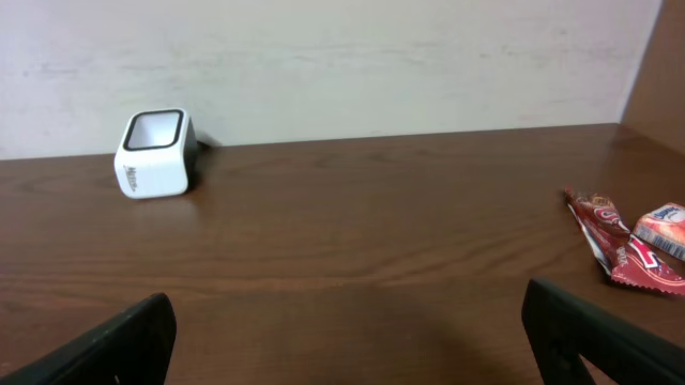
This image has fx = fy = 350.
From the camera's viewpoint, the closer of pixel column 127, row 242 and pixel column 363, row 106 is pixel column 127, row 242.
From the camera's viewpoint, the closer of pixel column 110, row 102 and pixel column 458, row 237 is pixel column 458, row 237.
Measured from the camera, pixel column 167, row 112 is 482 mm away.
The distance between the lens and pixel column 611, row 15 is 530 mm.
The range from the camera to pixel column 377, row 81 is 552 mm.
